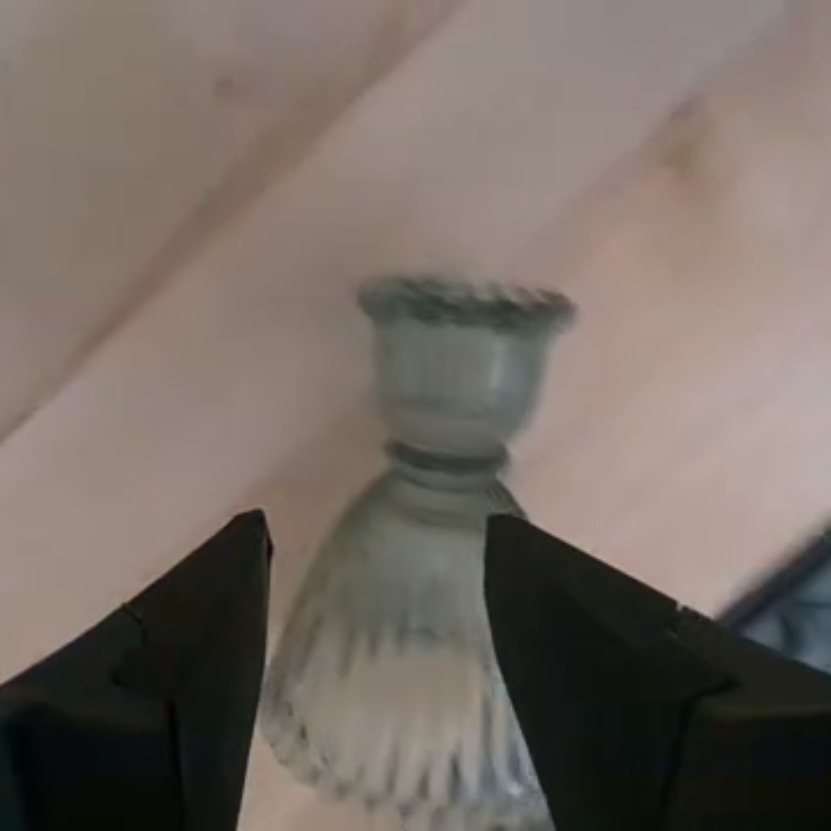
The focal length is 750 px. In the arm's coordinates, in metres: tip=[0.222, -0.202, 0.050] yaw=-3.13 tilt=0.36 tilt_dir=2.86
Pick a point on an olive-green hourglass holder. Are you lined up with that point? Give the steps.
Olive-green hourglass holder: at (423, 575)
Spot straight below the gripper: (274, 407)
Offset right in the image: about 0.014 m
Offset up in the image: about -0.015 m
Image right, in the arm's axes = (cos(yaw), sin(yaw)) = (cos(-3.13), sin(-3.13)) = (-1.000, -0.012)
Image up, in the arm's axes = (-sin(yaw), cos(yaw)) = (0.012, -1.000)
Move = offset right * image right + offset up * image up = 0.014 * (-1.000, -0.012) + (-0.015) * (0.012, -1.000) = (-0.014, 0.015) m
New position = tip + move = (0.222, -0.202) + (-0.014, 0.015) = (0.208, -0.187) m
Length of the move = sqrt((-0.014)^2 + 0.015^2) = 0.021 m
Lined up (within 0.02 m)? 0.021 >= 0.02, so no
